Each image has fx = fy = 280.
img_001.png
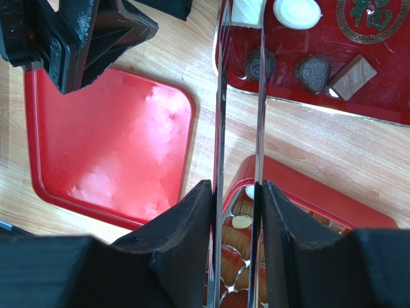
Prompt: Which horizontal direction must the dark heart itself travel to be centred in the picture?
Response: left

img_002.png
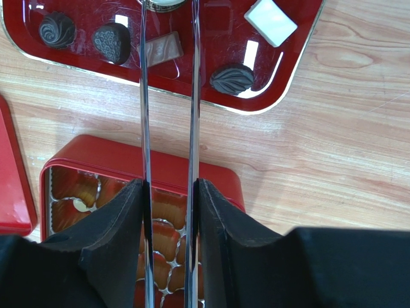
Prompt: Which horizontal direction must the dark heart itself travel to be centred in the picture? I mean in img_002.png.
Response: right

